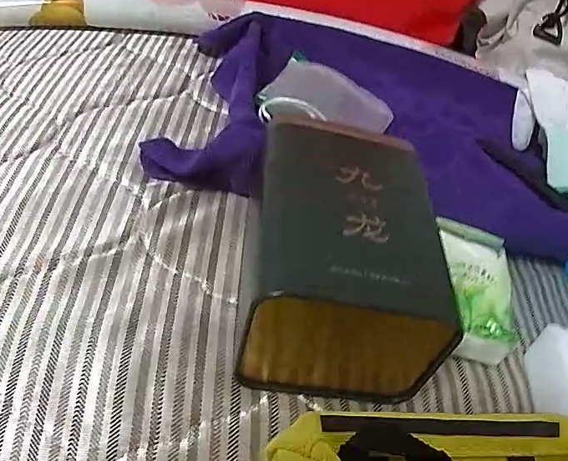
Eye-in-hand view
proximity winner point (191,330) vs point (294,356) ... point (294,356)
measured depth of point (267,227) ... 8 inches
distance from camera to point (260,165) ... 10 inches
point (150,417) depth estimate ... 7 inches
